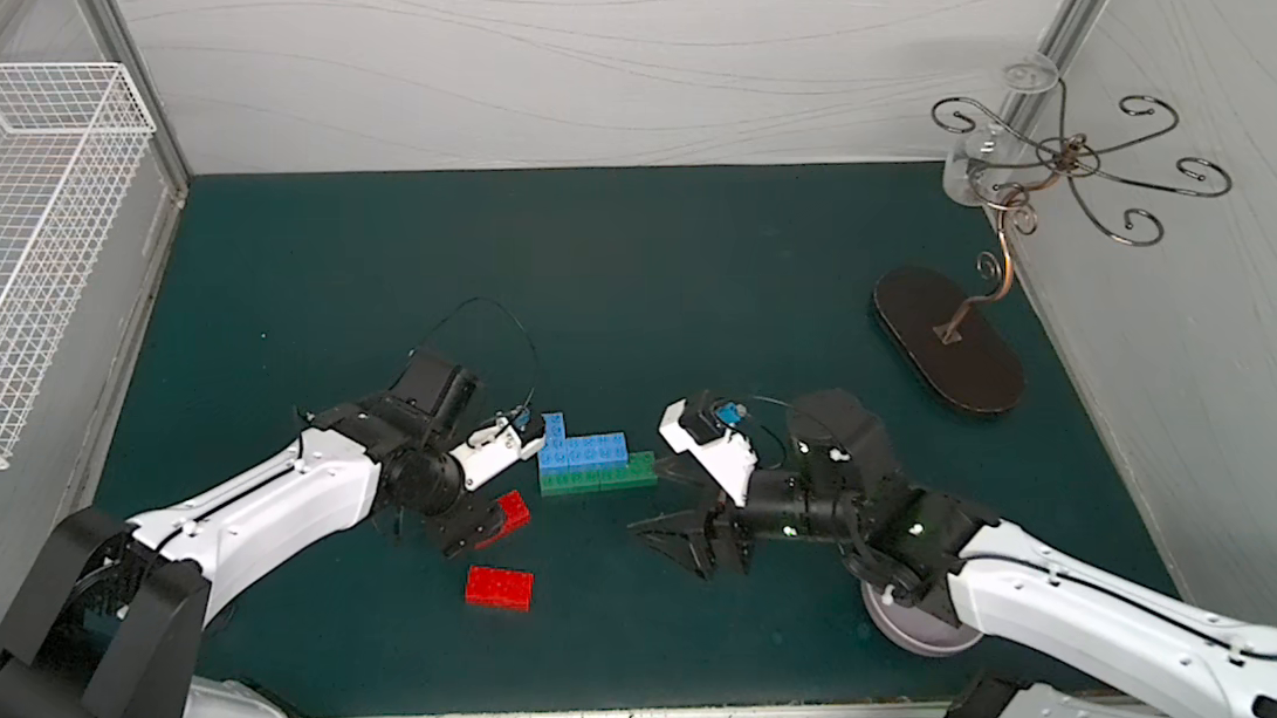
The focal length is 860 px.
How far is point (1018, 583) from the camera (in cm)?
55.3
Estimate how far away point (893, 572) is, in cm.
60.8
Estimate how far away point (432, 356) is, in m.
0.723
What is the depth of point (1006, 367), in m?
1.023
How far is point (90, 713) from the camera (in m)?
0.431
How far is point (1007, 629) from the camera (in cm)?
56.5
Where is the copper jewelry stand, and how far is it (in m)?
(972, 347), 1.035 m
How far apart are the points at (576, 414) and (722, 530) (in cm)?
29.1
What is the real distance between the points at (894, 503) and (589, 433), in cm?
36.8
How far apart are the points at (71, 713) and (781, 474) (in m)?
0.514
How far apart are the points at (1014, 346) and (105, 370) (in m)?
1.125
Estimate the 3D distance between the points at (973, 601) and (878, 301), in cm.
55.4
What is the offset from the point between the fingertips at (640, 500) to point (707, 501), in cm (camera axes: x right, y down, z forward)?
4.7, -2.0, -7.4
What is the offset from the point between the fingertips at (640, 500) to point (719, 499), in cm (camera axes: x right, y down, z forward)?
5.6, -2.3, -7.6
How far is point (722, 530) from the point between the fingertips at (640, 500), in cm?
10.6
